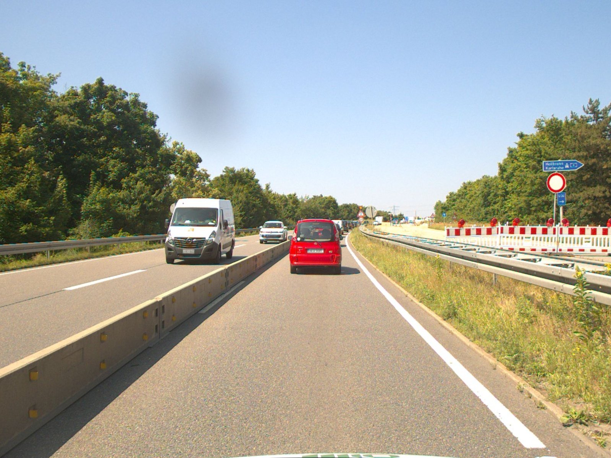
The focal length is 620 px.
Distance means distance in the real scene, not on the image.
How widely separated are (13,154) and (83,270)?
13.9 metres

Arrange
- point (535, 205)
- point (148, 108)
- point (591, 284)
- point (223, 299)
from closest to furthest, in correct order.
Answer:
point (591, 284), point (223, 299), point (148, 108), point (535, 205)

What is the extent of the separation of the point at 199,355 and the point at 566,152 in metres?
55.2

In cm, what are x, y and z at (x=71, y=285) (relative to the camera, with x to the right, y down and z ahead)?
(-566, 131, 1501)

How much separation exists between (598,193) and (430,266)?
45.0 m

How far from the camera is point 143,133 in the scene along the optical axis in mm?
49426

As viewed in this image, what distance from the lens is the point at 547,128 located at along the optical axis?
2482 inches

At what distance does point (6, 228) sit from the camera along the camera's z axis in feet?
96.7

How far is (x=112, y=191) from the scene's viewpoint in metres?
47.7

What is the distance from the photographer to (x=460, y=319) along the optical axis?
900cm

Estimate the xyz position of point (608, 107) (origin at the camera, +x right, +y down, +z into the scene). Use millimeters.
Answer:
(27232, -10452, 54858)

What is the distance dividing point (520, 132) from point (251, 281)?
65.5m

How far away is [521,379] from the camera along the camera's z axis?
19.8 feet

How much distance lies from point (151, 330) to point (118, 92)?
4568cm

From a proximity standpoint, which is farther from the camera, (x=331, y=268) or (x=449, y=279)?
(x=331, y=268)

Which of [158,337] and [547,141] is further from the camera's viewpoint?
[547,141]

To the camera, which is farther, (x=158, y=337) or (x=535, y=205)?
(x=535, y=205)

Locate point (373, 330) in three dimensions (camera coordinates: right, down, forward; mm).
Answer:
(981, 1403, 8921)

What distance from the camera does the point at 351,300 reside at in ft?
41.2

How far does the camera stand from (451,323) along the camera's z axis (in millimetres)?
9243

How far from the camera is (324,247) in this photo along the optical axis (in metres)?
18.7

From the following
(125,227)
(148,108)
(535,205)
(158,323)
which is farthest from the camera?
(535,205)

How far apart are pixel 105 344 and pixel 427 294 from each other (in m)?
7.20
